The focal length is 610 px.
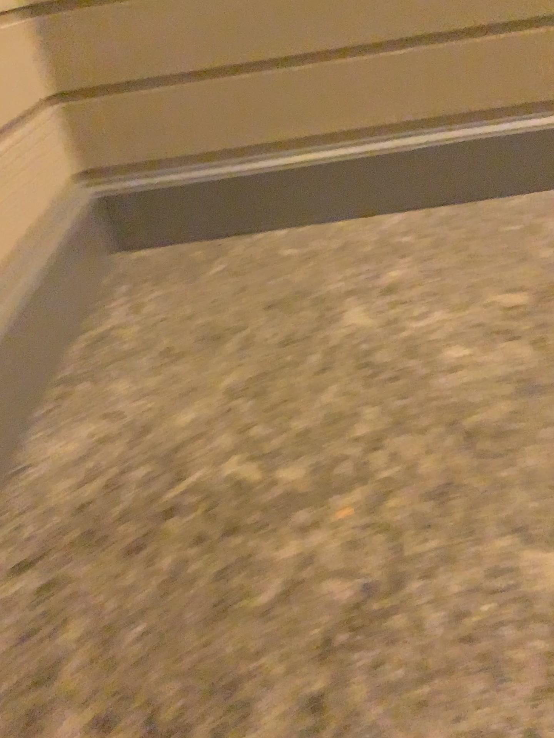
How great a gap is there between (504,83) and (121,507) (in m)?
2.12

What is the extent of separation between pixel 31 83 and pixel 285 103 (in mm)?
957

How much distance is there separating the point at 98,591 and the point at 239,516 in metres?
0.31

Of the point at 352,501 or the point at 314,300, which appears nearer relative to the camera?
the point at 352,501

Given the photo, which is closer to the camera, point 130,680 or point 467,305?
point 130,680

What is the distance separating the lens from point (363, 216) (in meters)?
2.61

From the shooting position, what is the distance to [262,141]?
2.50 meters

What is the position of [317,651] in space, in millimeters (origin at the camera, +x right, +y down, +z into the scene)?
(71, 497, 1047)

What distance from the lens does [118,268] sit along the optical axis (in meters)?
2.45

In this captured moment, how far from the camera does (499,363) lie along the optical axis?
162 cm

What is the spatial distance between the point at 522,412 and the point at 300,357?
620 millimetres

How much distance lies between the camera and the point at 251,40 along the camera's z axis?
2.31 m

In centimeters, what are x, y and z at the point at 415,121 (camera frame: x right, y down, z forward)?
(56, -96, 246)

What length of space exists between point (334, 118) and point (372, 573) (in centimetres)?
190

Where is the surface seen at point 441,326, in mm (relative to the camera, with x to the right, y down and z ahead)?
(488, -104, 1803)

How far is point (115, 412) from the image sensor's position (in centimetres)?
169

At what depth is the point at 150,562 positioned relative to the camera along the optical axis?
1239 millimetres

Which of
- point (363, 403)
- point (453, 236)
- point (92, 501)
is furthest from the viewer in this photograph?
point (453, 236)

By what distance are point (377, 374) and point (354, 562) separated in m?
0.61

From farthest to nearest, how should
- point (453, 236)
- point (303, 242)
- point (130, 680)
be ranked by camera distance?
1. point (303, 242)
2. point (453, 236)
3. point (130, 680)

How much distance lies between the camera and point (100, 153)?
2502 millimetres

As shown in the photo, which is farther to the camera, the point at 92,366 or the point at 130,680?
the point at 92,366

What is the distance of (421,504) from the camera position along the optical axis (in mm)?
1261
